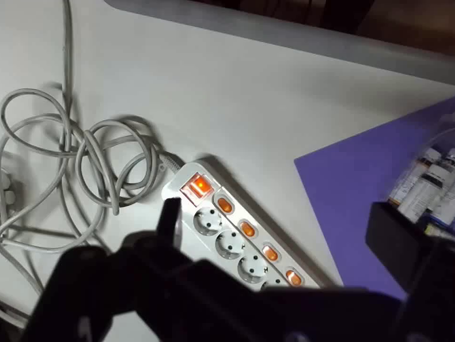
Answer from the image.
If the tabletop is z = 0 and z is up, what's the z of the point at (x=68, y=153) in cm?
Its height is 2 cm.
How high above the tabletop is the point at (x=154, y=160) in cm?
Its height is 2 cm.
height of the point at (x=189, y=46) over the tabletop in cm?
Its height is 0 cm.
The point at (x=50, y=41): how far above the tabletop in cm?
Its height is 0 cm.
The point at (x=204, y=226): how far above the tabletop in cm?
Its height is 2 cm.
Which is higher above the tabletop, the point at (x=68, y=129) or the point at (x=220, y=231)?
The point at (x=220, y=231) is higher.
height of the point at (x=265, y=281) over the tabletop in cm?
It's 4 cm up.
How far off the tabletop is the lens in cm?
It's 48 cm up.
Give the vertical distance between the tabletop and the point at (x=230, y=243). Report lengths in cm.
Its height is 2 cm.
